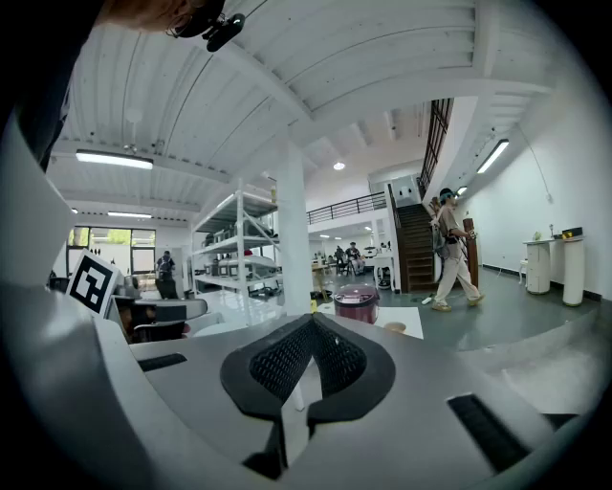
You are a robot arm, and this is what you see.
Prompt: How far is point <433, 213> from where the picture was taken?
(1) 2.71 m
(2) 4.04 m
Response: (2)

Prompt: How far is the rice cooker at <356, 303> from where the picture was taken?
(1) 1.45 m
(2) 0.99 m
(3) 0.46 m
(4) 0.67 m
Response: (4)

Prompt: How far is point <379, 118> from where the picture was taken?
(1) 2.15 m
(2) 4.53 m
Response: (2)

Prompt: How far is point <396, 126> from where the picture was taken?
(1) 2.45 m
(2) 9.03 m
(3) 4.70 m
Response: (3)

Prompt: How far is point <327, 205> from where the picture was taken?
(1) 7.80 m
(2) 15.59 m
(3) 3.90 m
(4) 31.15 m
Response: (1)

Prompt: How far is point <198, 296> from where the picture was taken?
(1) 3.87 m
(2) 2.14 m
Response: (2)

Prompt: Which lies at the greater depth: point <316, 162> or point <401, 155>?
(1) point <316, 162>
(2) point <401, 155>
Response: (1)

